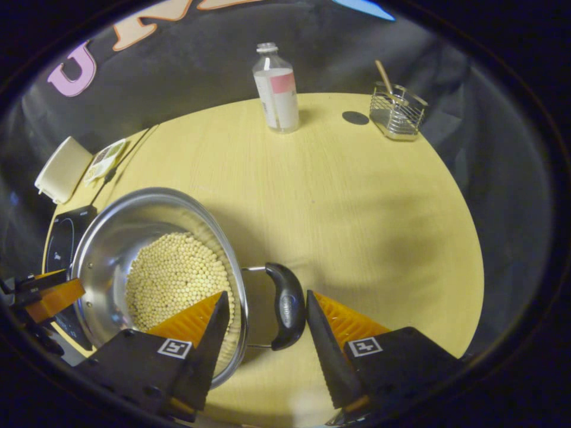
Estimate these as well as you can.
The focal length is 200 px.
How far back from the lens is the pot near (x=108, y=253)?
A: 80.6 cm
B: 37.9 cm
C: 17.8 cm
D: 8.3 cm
C
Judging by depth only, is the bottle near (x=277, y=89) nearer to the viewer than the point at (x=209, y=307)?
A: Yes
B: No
B
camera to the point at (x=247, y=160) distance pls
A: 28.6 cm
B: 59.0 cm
A
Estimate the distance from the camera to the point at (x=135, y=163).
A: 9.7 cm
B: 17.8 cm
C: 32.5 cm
C
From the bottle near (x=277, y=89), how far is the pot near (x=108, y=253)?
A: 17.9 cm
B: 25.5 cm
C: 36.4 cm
C
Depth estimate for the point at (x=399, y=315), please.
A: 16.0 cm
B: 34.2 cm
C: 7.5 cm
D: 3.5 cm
A
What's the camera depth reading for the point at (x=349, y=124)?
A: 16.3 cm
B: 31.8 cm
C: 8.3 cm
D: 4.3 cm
B
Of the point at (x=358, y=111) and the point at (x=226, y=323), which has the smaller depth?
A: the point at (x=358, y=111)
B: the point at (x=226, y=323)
B
